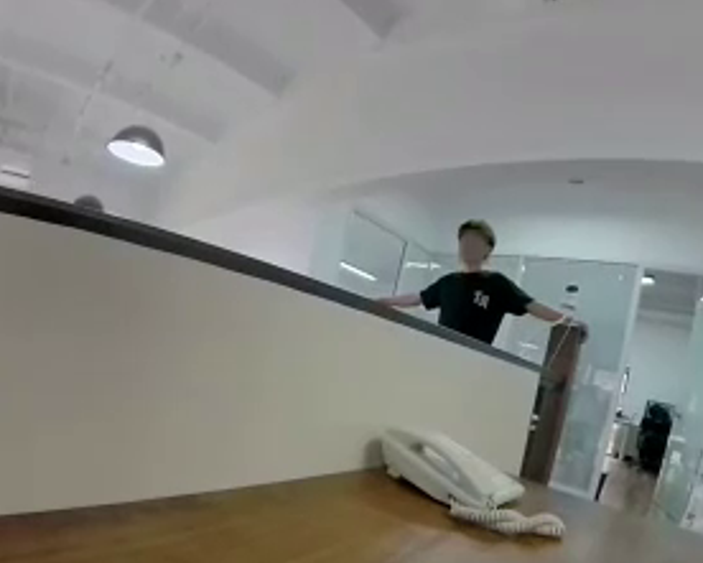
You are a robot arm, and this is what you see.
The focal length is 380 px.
How much farther away does point (548, 212) sit than point (683, 126)? Reply in plain English.

The additional distance from the camera to point (548, 212), beyond point (683, 126), is 2.32 meters.

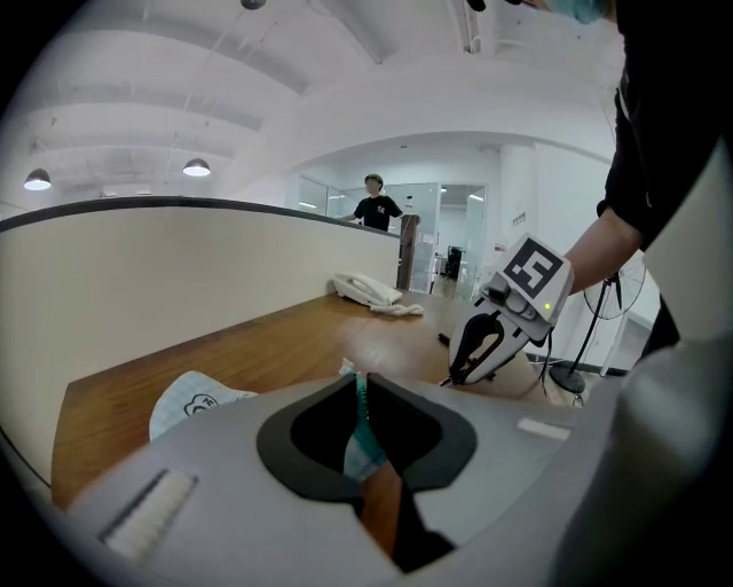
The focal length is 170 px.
How much farther away does point (458, 149) sit than point (220, 381)? Reply in plain English.

The additional distance from the camera to point (458, 149), beyond point (220, 381), is 2.42 meters.

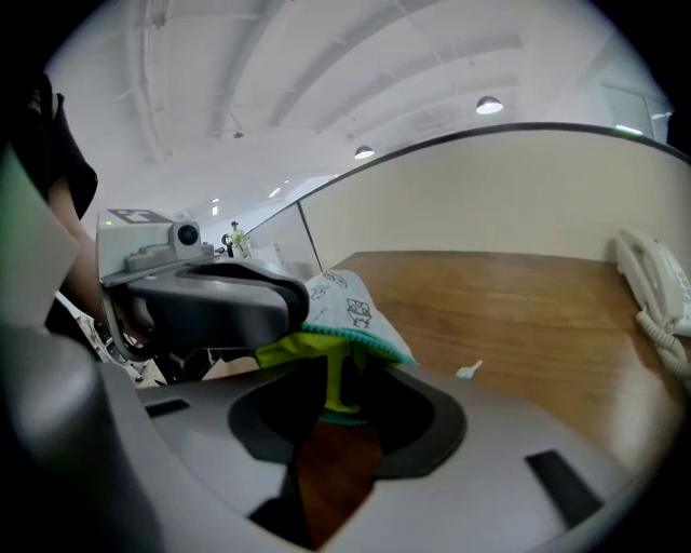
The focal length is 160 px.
How much farther away does point (269, 248) sit than point (248, 346)? Reply in plain English.

The additional distance from the camera to point (269, 248), beyond point (248, 346), is 0.67 meters.

